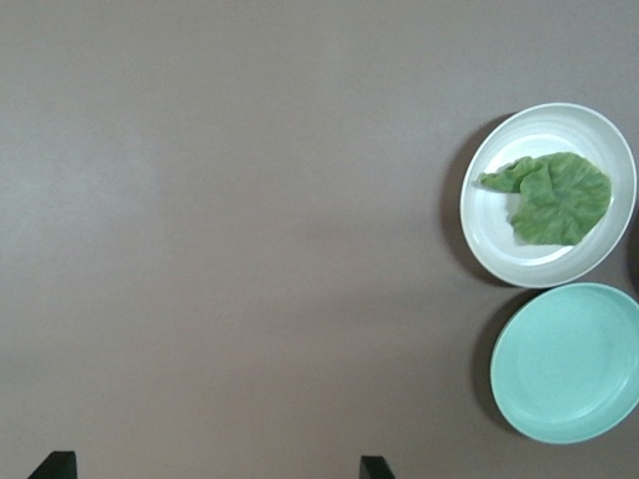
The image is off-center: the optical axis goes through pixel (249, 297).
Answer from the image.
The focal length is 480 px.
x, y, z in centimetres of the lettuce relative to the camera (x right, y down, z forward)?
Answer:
35.4, -11.8, 53.3
